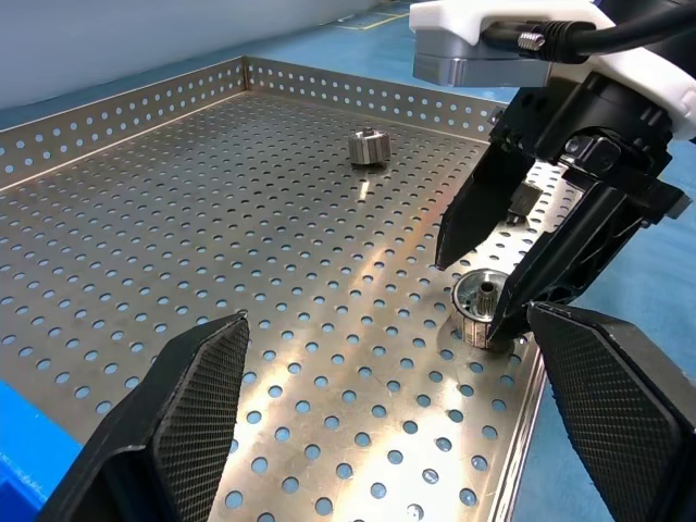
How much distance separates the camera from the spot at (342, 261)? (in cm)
26.0 cm

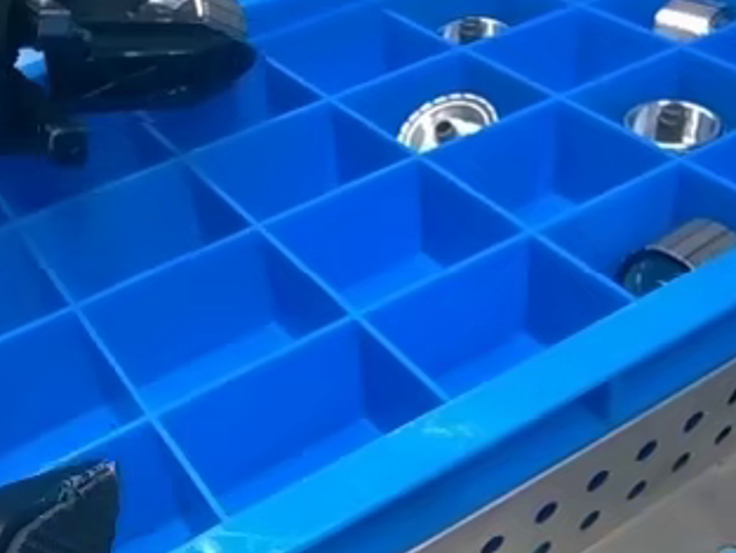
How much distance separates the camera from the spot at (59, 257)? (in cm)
28.9 cm

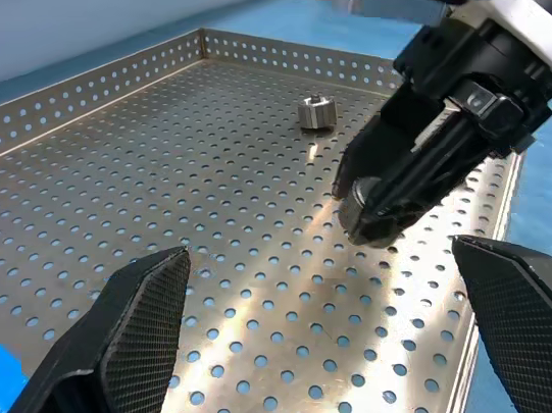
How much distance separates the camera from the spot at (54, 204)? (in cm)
29.3 cm

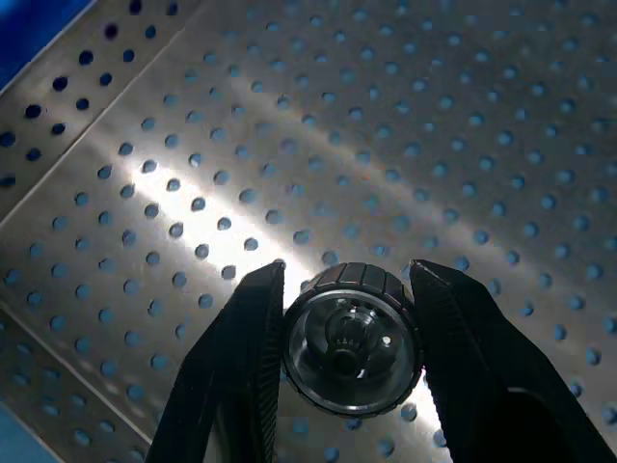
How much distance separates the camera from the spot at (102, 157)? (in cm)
18.2 cm

